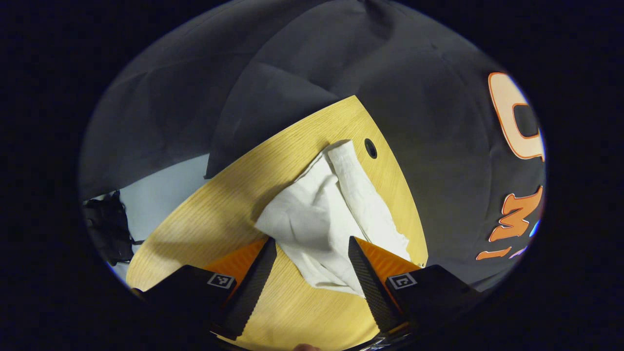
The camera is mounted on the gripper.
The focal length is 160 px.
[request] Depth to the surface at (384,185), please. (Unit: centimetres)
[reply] It's roughly 36.0 centimetres from the lens.
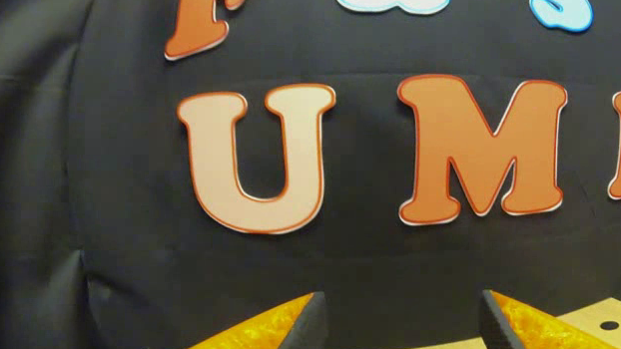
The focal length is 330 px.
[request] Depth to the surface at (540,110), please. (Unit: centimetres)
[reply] It's roughly 42.0 centimetres from the lens.
